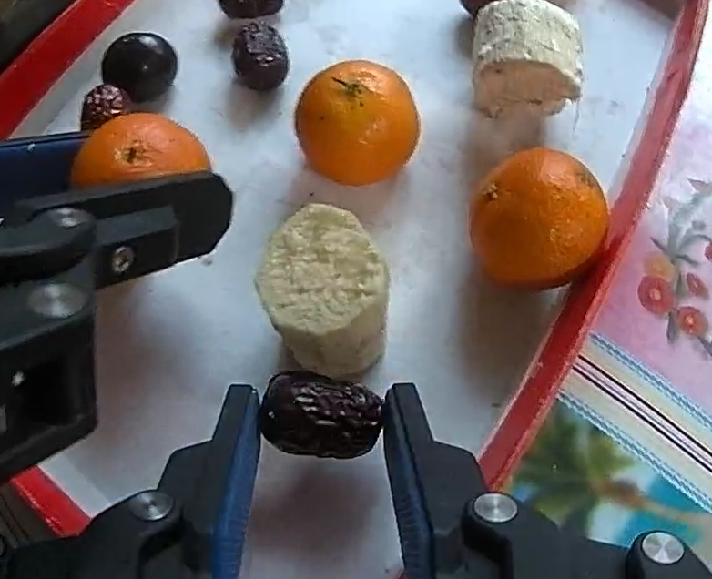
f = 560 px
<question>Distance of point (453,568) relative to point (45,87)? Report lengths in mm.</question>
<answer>210 millimetres</answer>
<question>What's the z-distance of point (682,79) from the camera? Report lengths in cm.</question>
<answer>14.1 centimetres</answer>
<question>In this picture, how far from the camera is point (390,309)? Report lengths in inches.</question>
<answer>5.9 inches</answer>
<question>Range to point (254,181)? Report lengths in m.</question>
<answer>0.168 metres</answer>
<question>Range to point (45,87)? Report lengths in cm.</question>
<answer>18.2 centimetres</answer>
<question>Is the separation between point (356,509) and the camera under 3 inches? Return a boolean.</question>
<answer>false</answer>
